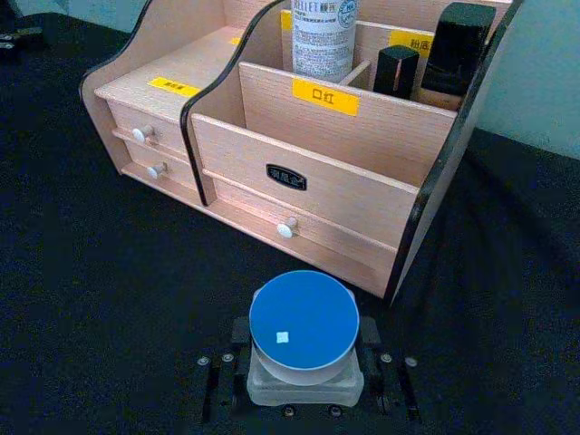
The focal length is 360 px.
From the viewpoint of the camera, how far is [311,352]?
0.131 metres

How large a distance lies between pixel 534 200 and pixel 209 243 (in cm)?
27.3

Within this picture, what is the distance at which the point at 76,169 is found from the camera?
35.9 centimetres

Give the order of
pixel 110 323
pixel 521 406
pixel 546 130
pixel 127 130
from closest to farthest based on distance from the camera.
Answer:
pixel 521 406
pixel 110 323
pixel 127 130
pixel 546 130

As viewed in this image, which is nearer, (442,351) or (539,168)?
(442,351)

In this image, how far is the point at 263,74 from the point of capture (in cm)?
26.1

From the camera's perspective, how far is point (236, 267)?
0.270 m

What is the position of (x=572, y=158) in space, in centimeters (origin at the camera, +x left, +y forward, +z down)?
(-28.0, 34.7, -5.8)

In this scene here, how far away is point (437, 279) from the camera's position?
0.843ft

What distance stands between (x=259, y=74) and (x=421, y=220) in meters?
0.158

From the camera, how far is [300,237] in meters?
0.274

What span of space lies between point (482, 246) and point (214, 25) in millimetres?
337

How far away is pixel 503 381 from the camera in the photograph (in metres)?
0.207

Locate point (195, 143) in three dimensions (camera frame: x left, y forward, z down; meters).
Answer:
(0.067, 0.259, -0.054)

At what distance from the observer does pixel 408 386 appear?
0.126 metres

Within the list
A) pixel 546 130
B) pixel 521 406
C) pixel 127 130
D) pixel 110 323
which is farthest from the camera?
pixel 546 130

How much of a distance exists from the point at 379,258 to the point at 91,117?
261 mm

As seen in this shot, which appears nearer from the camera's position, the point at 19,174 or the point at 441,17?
the point at 441,17

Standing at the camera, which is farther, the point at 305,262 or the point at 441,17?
the point at 305,262

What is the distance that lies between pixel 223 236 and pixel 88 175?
168 millimetres

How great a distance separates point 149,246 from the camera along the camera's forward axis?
0.286 m

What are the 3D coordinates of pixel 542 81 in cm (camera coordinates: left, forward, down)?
(-23.5, 32.6, -12.6)

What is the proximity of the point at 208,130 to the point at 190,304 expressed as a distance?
0.398 ft
